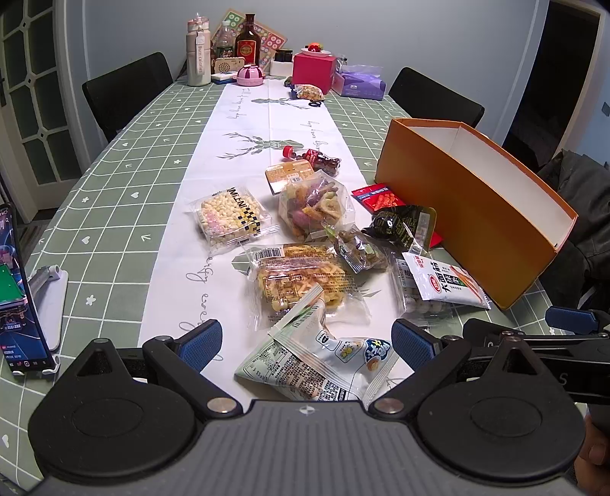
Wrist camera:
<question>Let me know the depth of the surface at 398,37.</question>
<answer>0.89 m.</answer>
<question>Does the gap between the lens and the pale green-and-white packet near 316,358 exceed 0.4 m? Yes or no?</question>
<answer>No.</answer>
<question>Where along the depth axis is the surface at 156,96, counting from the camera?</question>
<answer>0.75 m.</answer>
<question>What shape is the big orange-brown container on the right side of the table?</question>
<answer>It is a rectangular box with an open top.</answer>
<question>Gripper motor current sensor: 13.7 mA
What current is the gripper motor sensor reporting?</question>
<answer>13.7 mA</answer>
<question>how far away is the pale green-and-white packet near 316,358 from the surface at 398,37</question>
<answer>1.26 m.</answer>
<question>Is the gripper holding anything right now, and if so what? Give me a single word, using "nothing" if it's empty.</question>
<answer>Nothing</answer>
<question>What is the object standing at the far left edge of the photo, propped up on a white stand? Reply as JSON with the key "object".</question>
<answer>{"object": "smartphone"}</answer>
